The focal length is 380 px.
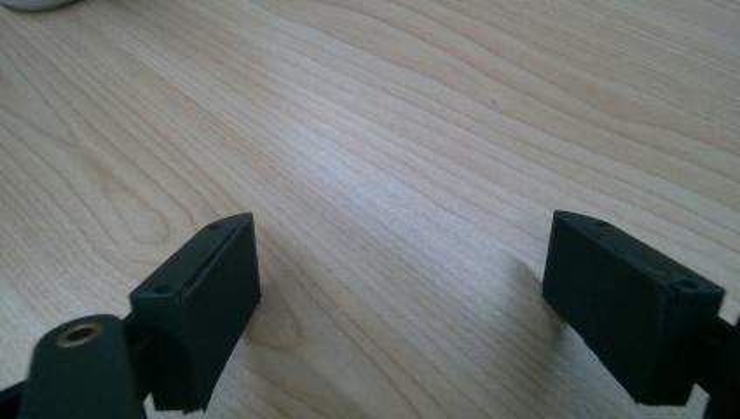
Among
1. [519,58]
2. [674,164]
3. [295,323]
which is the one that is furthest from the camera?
[519,58]

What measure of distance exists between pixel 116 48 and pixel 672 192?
20.6 cm

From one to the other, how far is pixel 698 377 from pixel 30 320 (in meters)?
0.15

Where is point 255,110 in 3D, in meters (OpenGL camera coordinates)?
(-0.040, 0.035, -0.134)

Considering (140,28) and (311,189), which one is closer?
(311,189)

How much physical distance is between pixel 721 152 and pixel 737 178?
0.034 ft

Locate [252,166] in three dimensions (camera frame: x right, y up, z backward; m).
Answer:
(-0.038, 0.014, -0.122)

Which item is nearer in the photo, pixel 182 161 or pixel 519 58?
pixel 182 161

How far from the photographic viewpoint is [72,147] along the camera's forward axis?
0.414 ft

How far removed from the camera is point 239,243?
0.263ft

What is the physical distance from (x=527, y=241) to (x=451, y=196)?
2.6 centimetres

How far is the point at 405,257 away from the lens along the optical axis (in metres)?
0.11

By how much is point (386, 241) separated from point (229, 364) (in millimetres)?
52

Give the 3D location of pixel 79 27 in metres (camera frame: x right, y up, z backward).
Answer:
(-0.120, 0.075, -0.156)

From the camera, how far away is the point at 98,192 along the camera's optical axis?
11.8cm

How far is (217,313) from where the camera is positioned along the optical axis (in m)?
0.07

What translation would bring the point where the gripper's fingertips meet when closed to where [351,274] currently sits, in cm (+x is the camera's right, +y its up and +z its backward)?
(-1.4, -1.2, 0.7)

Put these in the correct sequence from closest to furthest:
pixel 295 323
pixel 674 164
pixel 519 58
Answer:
pixel 295 323 < pixel 674 164 < pixel 519 58

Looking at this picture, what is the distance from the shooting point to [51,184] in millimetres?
119

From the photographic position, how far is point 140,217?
11.4cm

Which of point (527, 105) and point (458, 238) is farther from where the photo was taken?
point (527, 105)

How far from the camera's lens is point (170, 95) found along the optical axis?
0.14 metres

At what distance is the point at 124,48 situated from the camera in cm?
15.0

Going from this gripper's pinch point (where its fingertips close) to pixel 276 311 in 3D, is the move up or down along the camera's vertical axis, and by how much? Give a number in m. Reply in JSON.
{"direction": "down", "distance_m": 0.021}

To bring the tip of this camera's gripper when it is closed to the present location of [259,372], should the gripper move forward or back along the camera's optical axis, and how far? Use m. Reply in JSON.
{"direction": "back", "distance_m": 0.019}

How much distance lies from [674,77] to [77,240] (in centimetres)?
21.0

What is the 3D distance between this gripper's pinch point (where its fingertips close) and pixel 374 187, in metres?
0.02
